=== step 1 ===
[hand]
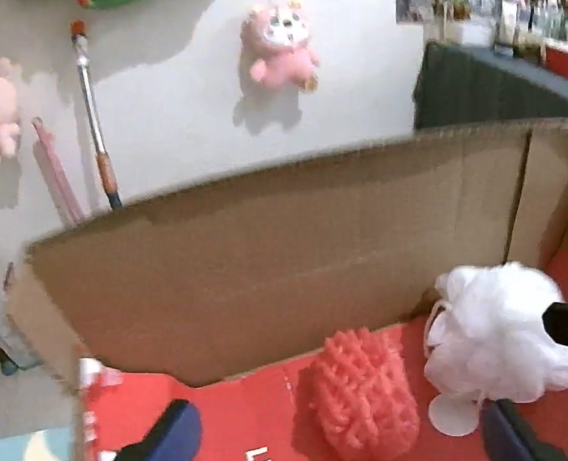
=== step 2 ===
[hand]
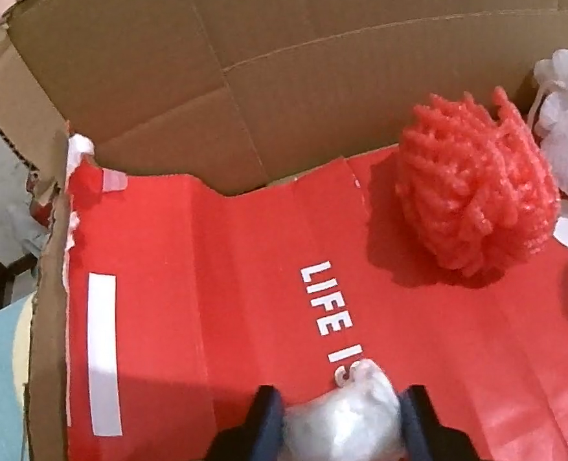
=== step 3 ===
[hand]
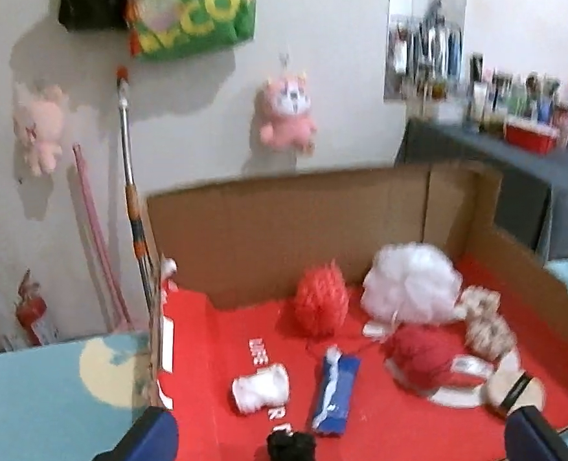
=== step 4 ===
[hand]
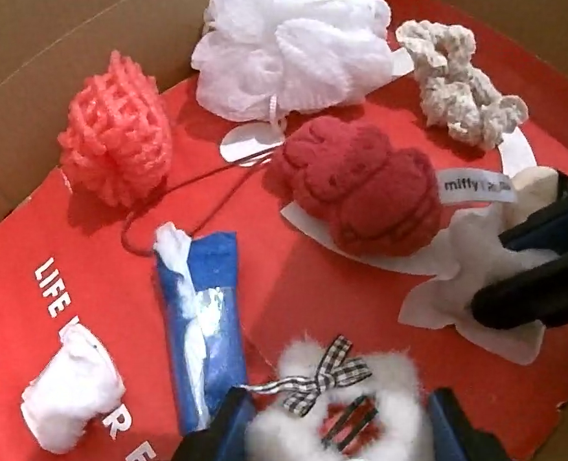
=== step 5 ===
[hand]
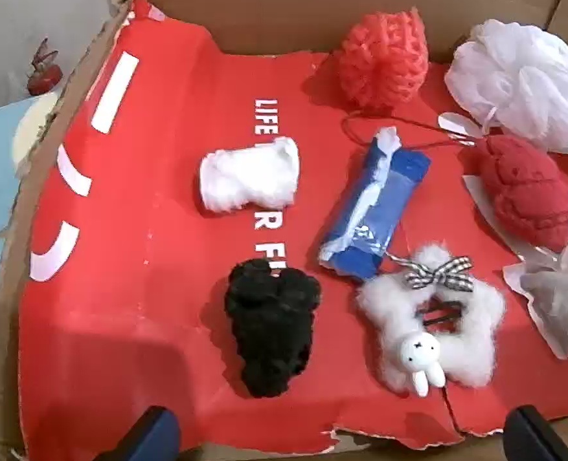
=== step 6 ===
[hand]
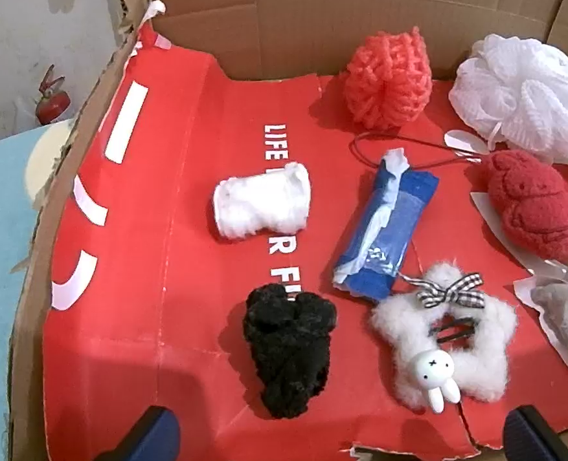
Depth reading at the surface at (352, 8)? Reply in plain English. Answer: The surface at (352, 8) has a depth from the camera of 228 mm.
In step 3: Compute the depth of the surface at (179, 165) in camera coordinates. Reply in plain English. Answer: The depth at the surface at (179, 165) is 1210 mm.
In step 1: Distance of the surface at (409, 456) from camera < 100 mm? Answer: Nope
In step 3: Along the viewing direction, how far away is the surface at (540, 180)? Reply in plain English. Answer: The surface at (540, 180) has a depth from the camera of 720 mm.
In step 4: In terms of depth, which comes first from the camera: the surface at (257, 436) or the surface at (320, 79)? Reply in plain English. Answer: Of the surface at (257, 436) and the surface at (320, 79), the one in front from the camera's view is the surface at (257, 436).
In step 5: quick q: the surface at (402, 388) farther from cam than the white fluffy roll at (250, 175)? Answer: Nope
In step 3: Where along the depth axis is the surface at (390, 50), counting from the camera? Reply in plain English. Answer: The image puts the surface at (390, 50) at a depth of 1177 mm.
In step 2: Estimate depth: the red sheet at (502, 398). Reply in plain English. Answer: The red sheet at (502, 398) appears at a camera distance of 111 mm.
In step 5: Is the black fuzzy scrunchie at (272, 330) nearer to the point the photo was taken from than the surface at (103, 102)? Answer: Yep
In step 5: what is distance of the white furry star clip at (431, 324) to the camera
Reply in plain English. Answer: The camera's distance to the white furry star clip at (431, 324) comes out to 139 mm.
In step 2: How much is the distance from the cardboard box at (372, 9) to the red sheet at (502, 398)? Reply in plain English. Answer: The cardboard box at (372, 9) and the red sheet at (502, 398) sit about 154 mm from each other.
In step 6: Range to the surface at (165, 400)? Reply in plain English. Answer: The depth of the surface at (165, 400) is 131 mm.
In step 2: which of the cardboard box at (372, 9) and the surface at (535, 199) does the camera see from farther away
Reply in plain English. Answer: Measured from the camera, the farther of the cardboard box at (372, 9) and the surface at (535, 199) is the cardboard box at (372, 9).
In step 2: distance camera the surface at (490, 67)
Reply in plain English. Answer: The depth at the surface at (490, 67) is 165 mm.
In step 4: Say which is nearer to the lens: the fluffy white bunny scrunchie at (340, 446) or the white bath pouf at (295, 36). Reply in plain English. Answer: Comparing how far the fluffy white bunny scrunchie at (340, 446) and the white bath pouf at (295, 36) are from the camera, the nearer is the fluffy white bunny scrunchie.
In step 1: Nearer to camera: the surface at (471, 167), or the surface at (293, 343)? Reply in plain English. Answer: Of the surface at (471, 167) and the surface at (293, 343), the shallower in depth is the surface at (471, 167).
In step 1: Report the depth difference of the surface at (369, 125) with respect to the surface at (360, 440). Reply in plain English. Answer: Measured from the camera, the surface at (369, 125) sits behind the surface at (360, 440) by 984 mm.
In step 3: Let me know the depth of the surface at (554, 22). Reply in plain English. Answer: From the lens, the surface at (554, 22) is about 1189 mm away.
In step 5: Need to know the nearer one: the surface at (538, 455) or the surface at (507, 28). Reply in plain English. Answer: For the surface at (538, 455) versus the surface at (507, 28), closer to the camera is the surface at (538, 455).
